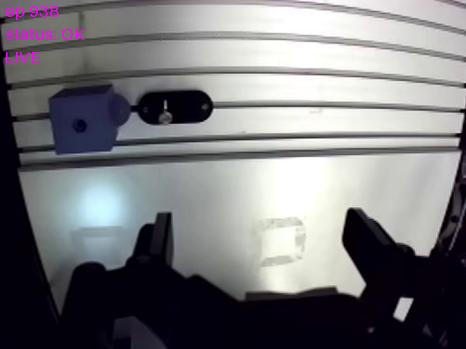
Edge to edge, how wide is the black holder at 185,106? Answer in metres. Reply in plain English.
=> The black holder at 185,106 is roughly 0.044 meters across.
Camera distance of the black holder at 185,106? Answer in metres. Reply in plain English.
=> The distance from the camera to the black holder at 185,106 is 0.487 meters.
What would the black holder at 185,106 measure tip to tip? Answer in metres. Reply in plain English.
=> The estimated length of the black holder at 185,106 is 0.111 meters.
